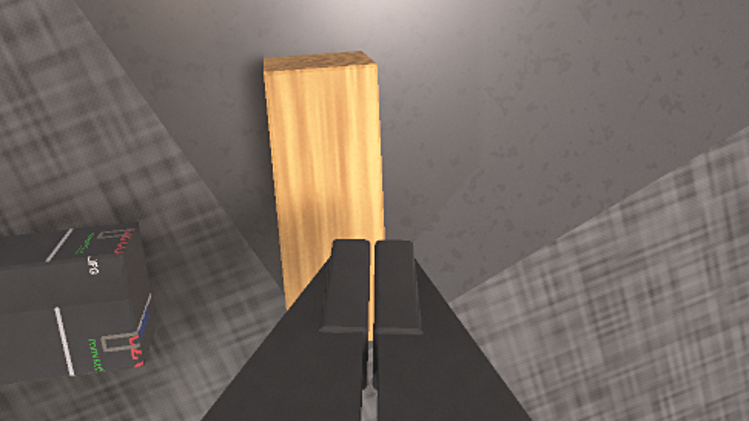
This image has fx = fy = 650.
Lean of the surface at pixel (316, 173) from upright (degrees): 90
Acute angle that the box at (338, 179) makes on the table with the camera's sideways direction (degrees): 87
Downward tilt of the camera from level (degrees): 67
